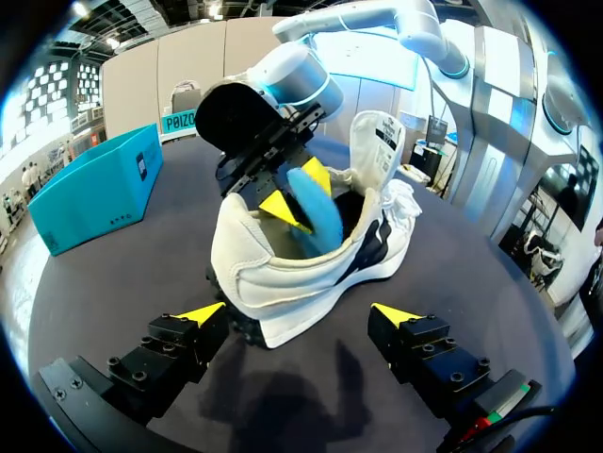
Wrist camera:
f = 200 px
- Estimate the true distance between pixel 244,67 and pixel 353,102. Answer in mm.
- 1380 millimeters.
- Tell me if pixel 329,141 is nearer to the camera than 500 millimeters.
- Nope.
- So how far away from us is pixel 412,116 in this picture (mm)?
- 2184 millimeters.
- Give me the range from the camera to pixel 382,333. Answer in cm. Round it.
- 8 centimeters.
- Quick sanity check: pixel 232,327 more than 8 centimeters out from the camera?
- Yep.
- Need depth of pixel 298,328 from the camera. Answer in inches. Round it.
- 6 inches.
